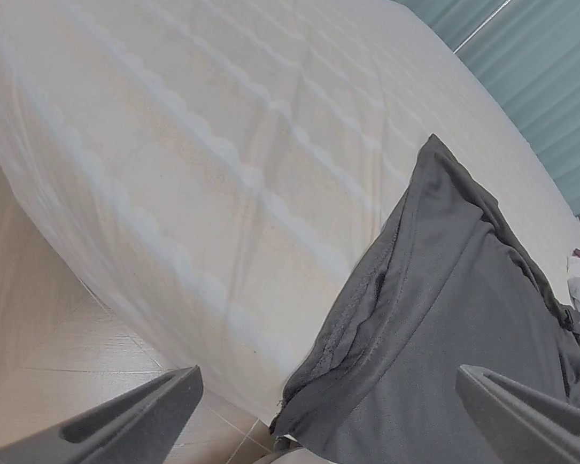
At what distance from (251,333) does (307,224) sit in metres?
0.09

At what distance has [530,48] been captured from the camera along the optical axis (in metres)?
0.95

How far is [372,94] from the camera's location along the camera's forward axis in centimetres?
34.2

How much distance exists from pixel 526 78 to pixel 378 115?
1.52m

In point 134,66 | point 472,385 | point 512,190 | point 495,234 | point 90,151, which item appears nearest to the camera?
point 472,385

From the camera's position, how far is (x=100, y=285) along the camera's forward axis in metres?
0.25

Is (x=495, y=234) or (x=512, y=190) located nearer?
(x=495, y=234)

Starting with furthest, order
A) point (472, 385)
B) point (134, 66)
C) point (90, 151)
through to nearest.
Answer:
point (134, 66), point (90, 151), point (472, 385)

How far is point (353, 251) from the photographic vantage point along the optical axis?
0.21 m

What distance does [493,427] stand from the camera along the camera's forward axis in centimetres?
5.7

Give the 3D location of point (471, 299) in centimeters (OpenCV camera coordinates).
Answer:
(19.0, 7.1, 24.8)

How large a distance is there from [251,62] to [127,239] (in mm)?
204

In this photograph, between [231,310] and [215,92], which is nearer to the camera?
[231,310]

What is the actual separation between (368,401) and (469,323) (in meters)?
0.14

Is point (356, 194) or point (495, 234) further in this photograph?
point (495, 234)

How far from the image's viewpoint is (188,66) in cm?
21.8

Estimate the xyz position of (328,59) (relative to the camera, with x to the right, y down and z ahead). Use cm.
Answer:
(4.6, -23.4, 33.6)

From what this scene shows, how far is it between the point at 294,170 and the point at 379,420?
0.652 feet

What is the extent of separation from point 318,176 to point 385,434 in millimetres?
207

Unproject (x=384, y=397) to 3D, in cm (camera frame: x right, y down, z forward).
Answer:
(6.3, 11.6, 16.7)

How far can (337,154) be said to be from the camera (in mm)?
253

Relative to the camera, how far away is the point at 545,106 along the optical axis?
1.06m

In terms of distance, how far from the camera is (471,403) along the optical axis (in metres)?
0.07
